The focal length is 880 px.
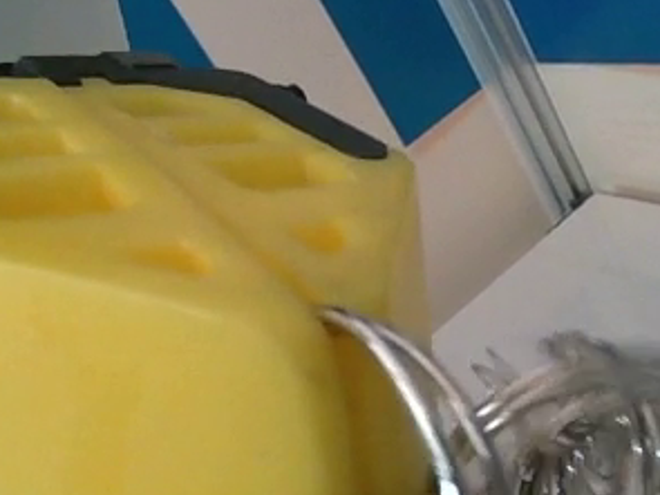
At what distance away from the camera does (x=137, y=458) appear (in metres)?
0.054

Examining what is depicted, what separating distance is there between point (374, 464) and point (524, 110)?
82.1cm

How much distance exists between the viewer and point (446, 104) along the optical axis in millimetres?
825

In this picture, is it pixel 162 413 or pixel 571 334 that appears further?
pixel 571 334

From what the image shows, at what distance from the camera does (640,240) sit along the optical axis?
725 mm

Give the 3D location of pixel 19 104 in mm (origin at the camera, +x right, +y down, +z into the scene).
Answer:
(-30, -14, 89)

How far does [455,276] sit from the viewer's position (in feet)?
2.832

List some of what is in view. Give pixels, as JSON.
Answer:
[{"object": "keyring", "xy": [591, 464]}]

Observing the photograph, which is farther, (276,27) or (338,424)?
(276,27)

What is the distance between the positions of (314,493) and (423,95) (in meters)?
0.784

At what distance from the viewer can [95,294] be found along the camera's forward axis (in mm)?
54

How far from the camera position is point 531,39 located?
2.611 feet

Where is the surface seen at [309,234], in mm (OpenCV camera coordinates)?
(-1, -1, 67)

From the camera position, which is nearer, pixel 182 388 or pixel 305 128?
pixel 182 388

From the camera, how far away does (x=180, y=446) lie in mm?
53

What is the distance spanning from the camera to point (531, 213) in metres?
0.888

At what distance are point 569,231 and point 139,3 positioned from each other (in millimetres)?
415
